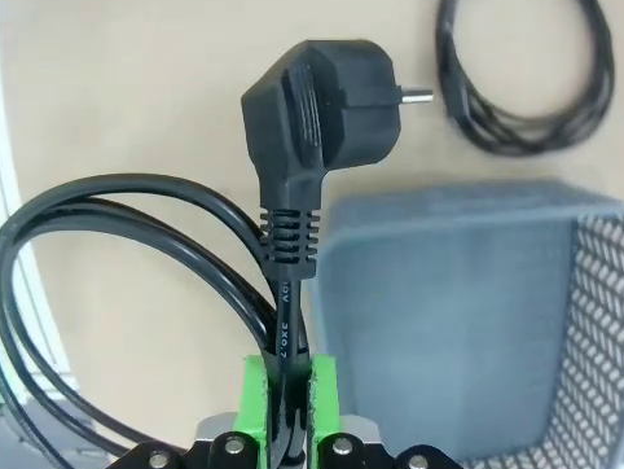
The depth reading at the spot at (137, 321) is 16.2 inches.
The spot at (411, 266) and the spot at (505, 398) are 6.3 inches apart.
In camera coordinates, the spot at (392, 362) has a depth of 15.7 inches.
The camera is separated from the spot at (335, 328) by 15.7 inches.
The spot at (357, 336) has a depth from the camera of 15.7 inches.
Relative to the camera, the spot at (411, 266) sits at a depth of 14.6 inches.
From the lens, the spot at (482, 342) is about 14.8 inches away.
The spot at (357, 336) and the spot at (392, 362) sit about 1.6 inches from each other.
